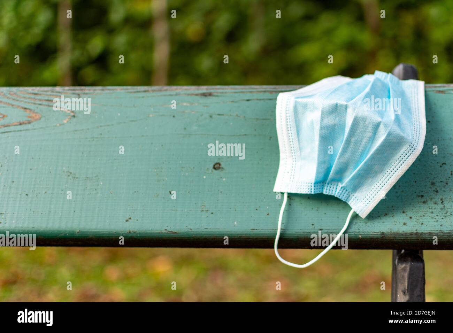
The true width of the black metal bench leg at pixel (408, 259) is 28 millimetres.
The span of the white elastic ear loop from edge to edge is 66 millimetres.
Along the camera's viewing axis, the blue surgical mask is 647 millimetres out.
